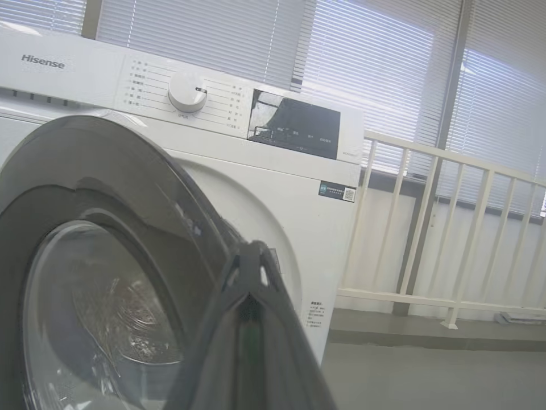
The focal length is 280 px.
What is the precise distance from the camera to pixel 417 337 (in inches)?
54.85

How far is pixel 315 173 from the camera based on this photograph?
1.495ft

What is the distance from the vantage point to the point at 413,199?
4.405ft

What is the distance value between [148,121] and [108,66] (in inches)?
3.55

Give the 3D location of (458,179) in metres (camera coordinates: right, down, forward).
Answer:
(0.859, -0.118, 1.341)

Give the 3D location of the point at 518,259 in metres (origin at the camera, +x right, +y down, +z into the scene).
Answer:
(1.280, 0.286, 1.503)

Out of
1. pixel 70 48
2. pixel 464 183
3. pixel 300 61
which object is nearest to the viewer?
pixel 70 48

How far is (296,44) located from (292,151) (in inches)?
33.94

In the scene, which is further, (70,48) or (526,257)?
(526,257)

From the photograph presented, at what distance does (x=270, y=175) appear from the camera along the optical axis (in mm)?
434

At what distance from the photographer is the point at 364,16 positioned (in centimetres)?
115.4

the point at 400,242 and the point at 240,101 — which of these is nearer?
the point at 240,101

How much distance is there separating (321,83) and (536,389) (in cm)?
153.0

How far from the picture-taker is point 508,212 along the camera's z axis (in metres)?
1.437

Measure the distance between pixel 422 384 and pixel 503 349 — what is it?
0.630m

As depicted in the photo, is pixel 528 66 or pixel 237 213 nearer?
pixel 237 213

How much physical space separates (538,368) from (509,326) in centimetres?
25.4

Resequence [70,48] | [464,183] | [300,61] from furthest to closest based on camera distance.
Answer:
1. [464,183]
2. [300,61]
3. [70,48]

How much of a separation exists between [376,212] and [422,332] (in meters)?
0.651

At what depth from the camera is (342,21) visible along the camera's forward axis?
1.137 metres

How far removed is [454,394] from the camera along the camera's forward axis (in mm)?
1070

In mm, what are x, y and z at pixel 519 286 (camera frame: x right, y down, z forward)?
(1308, 431, 1531)

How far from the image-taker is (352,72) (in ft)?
3.865
